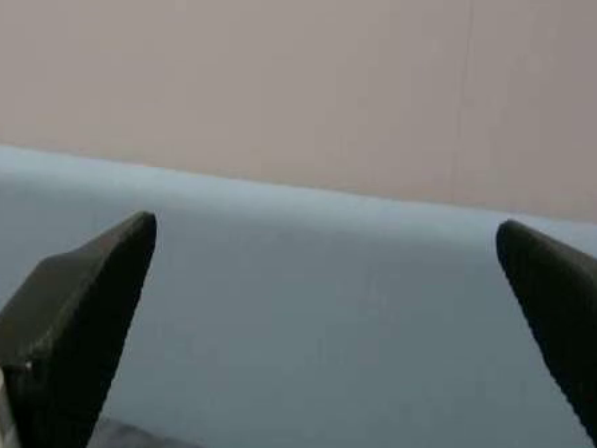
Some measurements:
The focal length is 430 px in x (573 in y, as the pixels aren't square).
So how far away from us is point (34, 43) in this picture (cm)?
Around 87.2 cm.
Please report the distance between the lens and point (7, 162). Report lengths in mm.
Estimated at 826 mm.
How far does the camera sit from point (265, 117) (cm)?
That's 82.6 cm.
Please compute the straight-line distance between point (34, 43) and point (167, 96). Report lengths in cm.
Estimated: 29.7 cm.
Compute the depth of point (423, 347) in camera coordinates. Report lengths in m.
0.703 m.
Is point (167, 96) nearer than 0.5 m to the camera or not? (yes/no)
no
